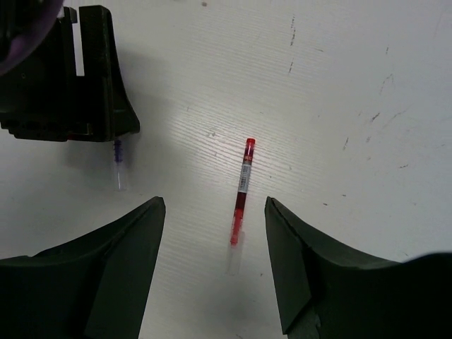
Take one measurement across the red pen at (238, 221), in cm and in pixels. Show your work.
Physical size ≈ 14.3 cm
Opposite edges: (231, 273), (251, 138)
Apparent size = √((251 - 231)² + (273 - 138)²) = 136 px
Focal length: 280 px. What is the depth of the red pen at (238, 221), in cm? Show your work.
Depth = focal length · physical size / apparent size = 280 · 14.3 / 136 = 29.4 cm
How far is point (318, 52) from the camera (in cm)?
30.9
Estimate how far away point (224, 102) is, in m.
0.307
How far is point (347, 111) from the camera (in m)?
0.300
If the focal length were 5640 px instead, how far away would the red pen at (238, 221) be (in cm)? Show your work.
Depth = focal length · physical size / apparent size = 5640 · 14.3 / 136 = 593.0 cm
